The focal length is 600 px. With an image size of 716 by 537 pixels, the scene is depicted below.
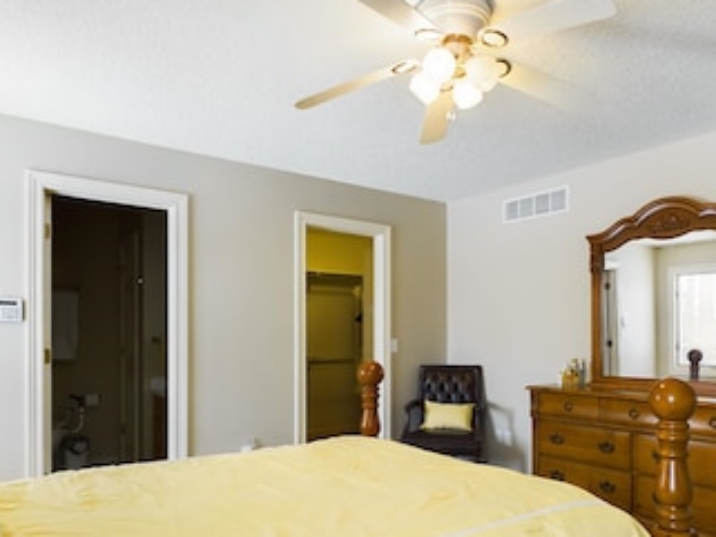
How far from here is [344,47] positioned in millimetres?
2732

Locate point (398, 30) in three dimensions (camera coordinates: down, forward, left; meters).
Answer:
(-0.92, 2.57, -0.18)

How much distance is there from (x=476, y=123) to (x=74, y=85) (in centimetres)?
207

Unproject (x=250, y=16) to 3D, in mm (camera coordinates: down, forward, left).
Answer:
(-932, 2528, 385)

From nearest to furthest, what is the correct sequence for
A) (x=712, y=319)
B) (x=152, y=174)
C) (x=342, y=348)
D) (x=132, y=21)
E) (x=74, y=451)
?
1. (x=132, y=21)
2. (x=712, y=319)
3. (x=152, y=174)
4. (x=74, y=451)
5. (x=342, y=348)

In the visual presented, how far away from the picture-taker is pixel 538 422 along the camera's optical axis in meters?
3.95

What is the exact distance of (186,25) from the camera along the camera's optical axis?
8.62 ft

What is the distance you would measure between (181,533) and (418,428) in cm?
346

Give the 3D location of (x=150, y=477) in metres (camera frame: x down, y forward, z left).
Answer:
(0.71, 2.01, 0.69)

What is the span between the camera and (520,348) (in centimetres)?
467

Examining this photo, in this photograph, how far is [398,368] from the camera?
16.3ft

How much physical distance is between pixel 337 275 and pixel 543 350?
2.40 metres

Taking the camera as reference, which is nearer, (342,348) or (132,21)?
(132,21)

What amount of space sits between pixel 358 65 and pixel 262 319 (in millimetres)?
2043

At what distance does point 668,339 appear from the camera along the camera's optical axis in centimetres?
361

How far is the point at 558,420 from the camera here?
3.79 meters

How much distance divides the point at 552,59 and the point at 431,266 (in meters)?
2.70

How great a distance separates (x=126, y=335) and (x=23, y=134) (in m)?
2.25

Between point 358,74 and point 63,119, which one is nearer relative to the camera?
point 358,74

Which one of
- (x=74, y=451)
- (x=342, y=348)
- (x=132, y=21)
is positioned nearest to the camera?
(x=132, y=21)

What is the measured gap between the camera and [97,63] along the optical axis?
2.99 metres

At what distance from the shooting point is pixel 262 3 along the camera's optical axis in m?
2.43
